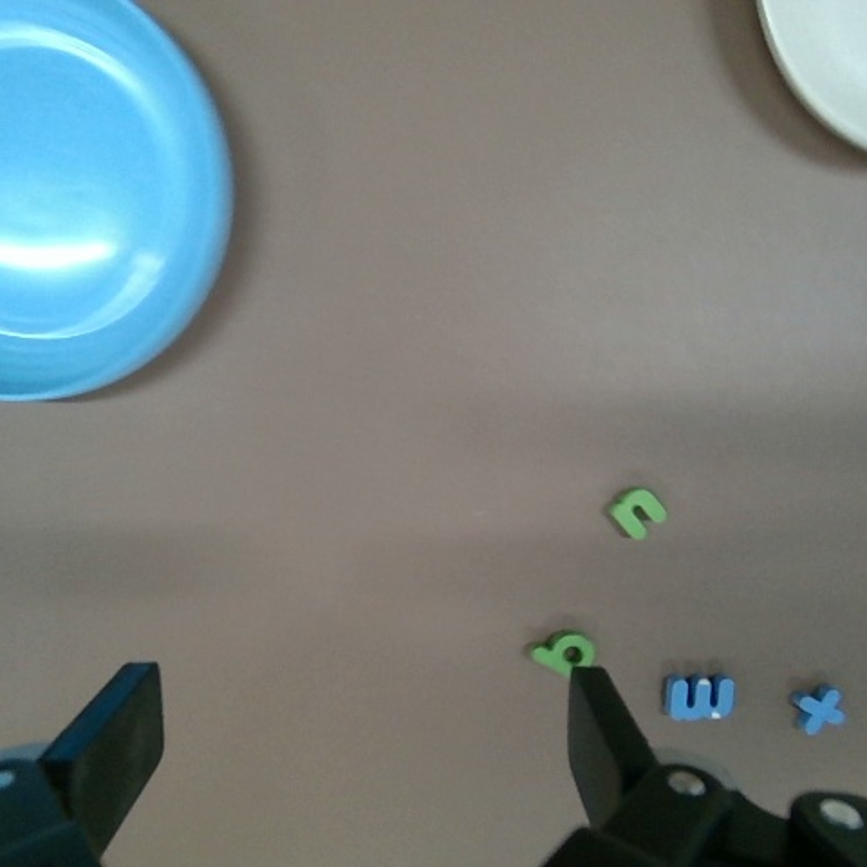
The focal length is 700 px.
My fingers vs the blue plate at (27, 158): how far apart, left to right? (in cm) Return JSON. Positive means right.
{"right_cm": -17.2}
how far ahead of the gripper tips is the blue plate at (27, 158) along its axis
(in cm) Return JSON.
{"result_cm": 18.4}
